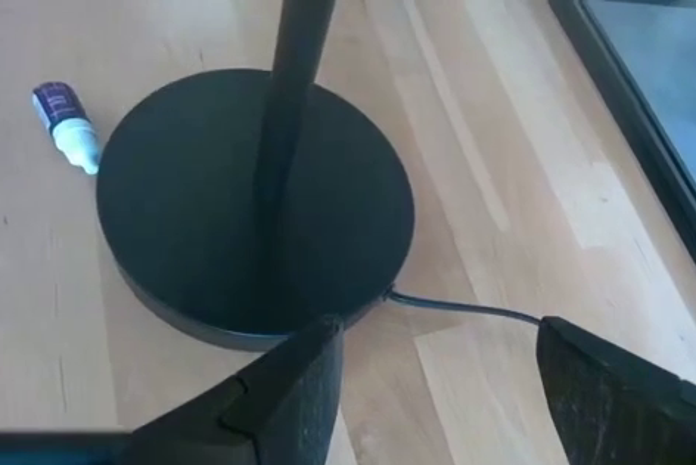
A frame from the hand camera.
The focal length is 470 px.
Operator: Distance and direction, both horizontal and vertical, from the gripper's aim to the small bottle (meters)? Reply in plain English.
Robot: 0.173 meters to the left and 0.050 meters up in the gripper frame.
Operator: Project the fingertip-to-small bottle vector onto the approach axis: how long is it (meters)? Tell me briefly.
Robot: Looks like 0.143 meters.
